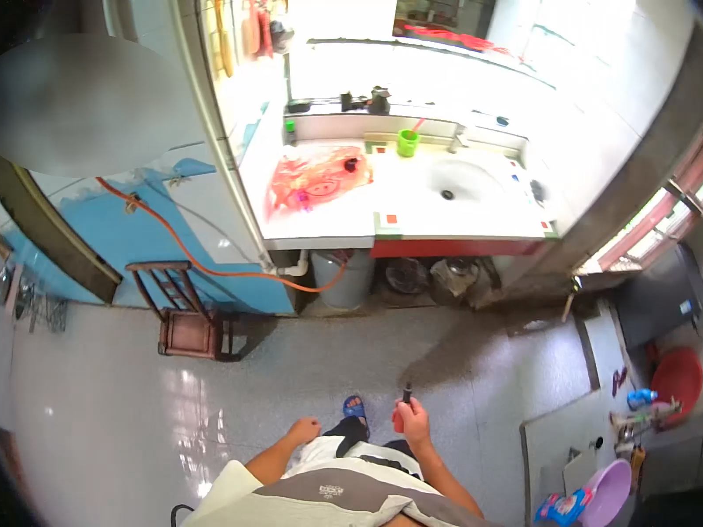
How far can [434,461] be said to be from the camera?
1.352 ft

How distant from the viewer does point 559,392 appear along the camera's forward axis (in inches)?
45.65

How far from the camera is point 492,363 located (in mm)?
1314

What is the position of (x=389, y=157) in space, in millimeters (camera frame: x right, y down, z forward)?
(146, -423, 1010)

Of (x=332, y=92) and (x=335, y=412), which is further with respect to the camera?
(x=335, y=412)

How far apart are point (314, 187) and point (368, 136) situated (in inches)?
14.67

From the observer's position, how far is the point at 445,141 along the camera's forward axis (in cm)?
101.5

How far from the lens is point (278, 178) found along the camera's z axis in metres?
0.826

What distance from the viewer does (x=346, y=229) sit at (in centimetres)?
84.6

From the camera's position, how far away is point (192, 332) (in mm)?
1048

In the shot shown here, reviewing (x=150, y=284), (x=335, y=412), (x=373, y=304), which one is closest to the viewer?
(x=150, y=284)

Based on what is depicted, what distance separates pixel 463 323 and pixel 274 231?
46.42 inches

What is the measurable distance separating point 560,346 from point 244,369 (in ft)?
6.446

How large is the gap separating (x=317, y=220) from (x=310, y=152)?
0.265m

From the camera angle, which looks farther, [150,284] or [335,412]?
[335,412]

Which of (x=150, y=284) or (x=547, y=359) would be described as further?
(x=547, y=359)

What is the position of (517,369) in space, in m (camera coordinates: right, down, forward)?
(0.978, 0.633, 1.284)

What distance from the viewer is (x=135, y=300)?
103.1 cm

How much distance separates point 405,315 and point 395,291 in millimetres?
175

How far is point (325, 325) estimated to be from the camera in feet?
4.567

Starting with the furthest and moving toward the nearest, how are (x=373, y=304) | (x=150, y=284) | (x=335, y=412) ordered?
(x=373, y=304)
(x=335, y=412)
(x=150, y=284)

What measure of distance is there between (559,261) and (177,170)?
1.580 metres

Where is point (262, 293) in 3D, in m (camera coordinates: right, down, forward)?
(-0.401, 0.132, 1.161)
